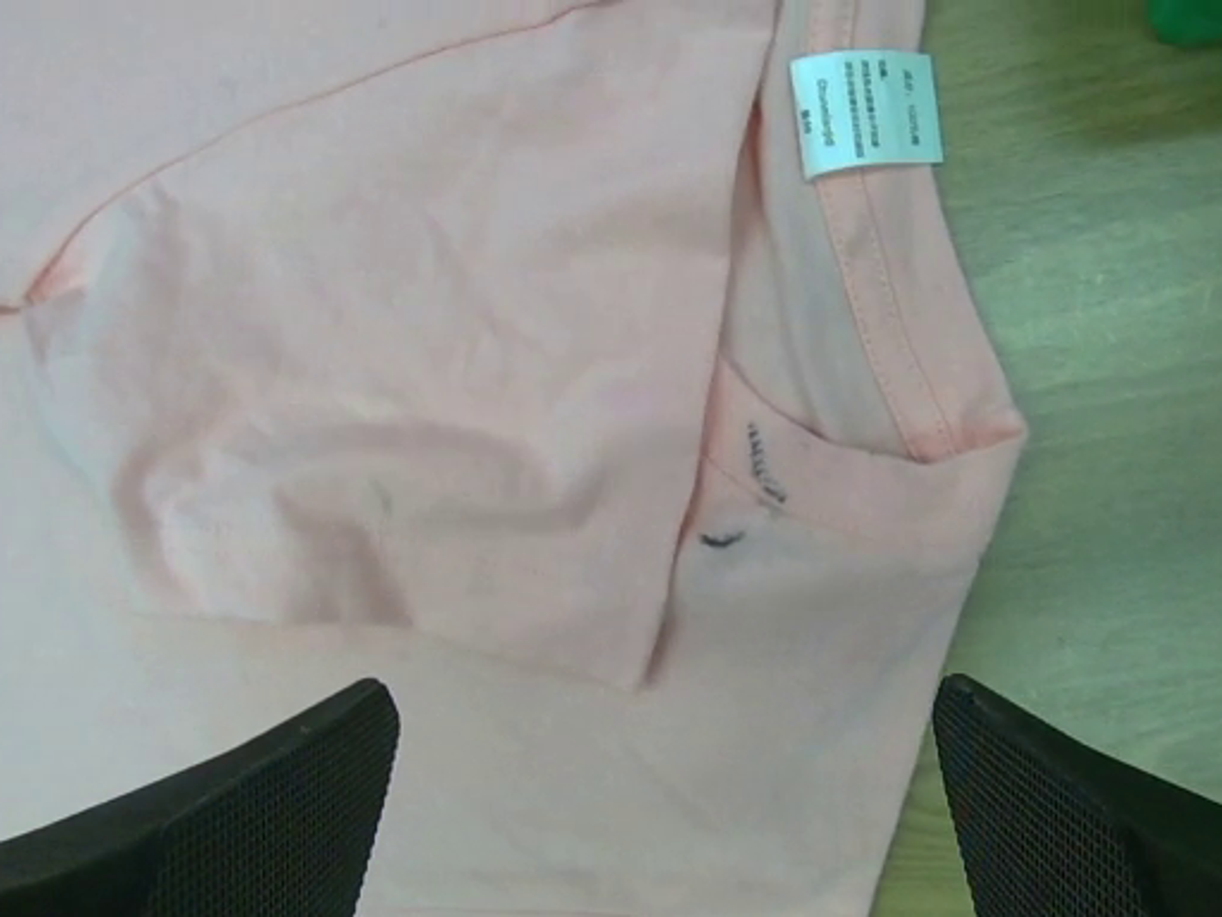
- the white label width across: 3.1 cm.
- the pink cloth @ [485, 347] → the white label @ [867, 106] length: 11.1 cm.
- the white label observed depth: 21.5 cm.
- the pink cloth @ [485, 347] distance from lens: 24.7 cm.
